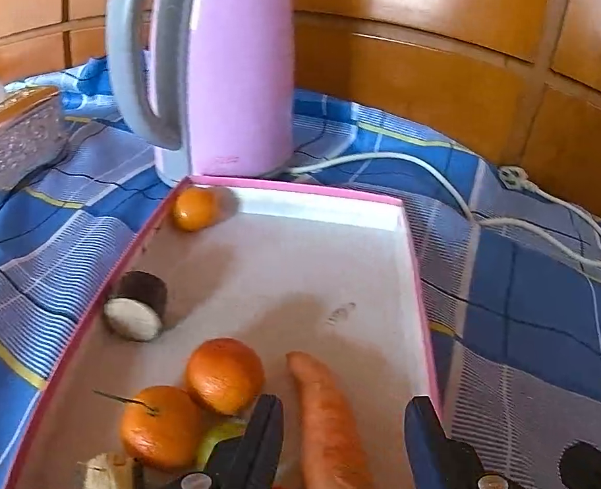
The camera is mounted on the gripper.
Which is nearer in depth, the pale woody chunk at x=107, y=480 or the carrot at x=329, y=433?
pale woody chunk
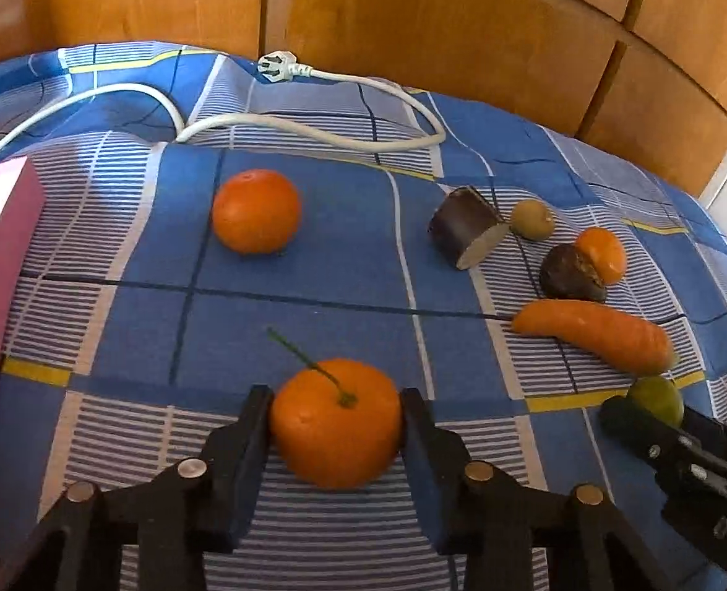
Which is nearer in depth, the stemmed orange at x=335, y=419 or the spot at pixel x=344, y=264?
stemmed orange at x=335, y=419
